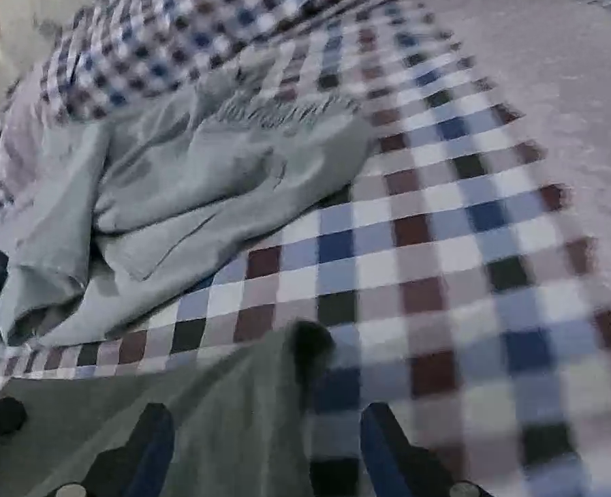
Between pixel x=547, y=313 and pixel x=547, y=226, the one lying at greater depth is pixel x=547, y=226.
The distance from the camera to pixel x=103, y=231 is 0.375 m.
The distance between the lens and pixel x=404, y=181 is 0.291 m.
